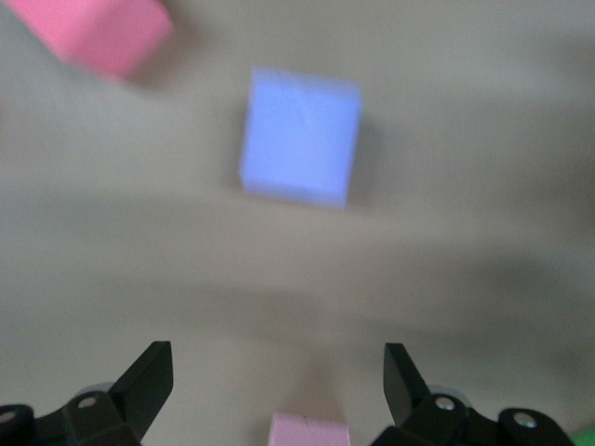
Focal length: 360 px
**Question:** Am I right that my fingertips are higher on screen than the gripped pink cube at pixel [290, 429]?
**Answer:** Yes.

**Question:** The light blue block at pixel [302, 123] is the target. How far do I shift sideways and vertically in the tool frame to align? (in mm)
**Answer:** 11 mm right and 115 mm up.

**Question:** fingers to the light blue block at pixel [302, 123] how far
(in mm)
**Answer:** Around 123 mm.

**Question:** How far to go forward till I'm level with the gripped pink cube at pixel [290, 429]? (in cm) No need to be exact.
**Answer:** Around 10 cm.

